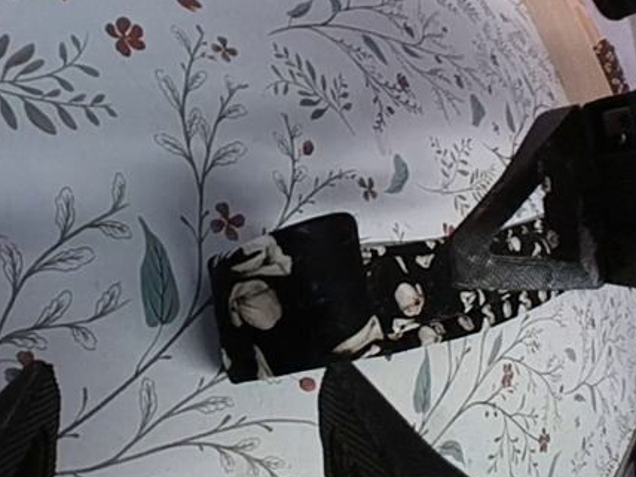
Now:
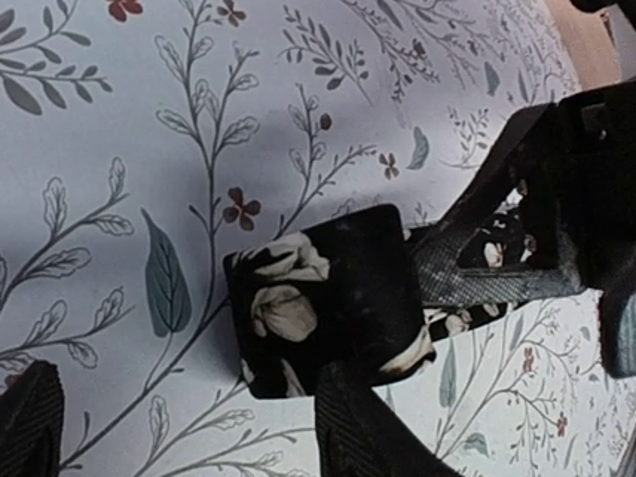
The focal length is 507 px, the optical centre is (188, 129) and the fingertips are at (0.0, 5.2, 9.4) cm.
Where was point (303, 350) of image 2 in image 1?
[271, 335]
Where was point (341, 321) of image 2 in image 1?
[300, 309]
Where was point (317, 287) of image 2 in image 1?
[281, 281]
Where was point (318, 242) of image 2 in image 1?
[282, 242]
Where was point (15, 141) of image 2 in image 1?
[33, 156]
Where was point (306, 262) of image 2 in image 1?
[273, 259]
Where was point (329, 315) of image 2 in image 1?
[291, 304]
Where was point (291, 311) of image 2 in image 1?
[262, 303]
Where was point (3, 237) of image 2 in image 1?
[21, 234]
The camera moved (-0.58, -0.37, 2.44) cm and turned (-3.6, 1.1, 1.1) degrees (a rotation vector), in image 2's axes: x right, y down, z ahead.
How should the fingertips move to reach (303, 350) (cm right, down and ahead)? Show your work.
In image 1: (271, 335)
Lens distortion: large, but it mostly cancels out here
Without the rotation = (271, 335) rotated by (3.6, -1.1, -1.1) degrees = (263, 297)
Disparity in y = 297 - 350 = -53 px
Pixels from centre = 297 - 129 = 168 px
Depth = (focal length * move down - pixels from centre * move ahead) / disparity = (507 * (-0.37) - 168 * 2.44) / (-53) = (-187.59 - 409.92) / (-53) = -597.51 / (-53) = 11.3 cm
Right of the camera ~ 2.8 cm
Down from the camera ~ 5.3 cm
Offset = (right, down, depth) - fingertips = (2.8, 5.3, 11.3) - (0.0, 5.2, 9.4) = (2.8, 0.1, 1.9) cm
Between the fingers? no
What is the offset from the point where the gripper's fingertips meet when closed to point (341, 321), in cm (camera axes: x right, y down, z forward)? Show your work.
In image 1: (300, 309)
Lens distortion: too large to triangulate
Depth ~ 10.1 cm
Right of the camera ~ 3.3 cm
Down from the camera ~ 4.2 cm
Offset = (right, down, depth) - fingertips = (3.3, 4.2, 10.1) - (0.0, 5.2, 9.4) = (3.3, -1.0, 0.7) cm
Between the fingers? maybe
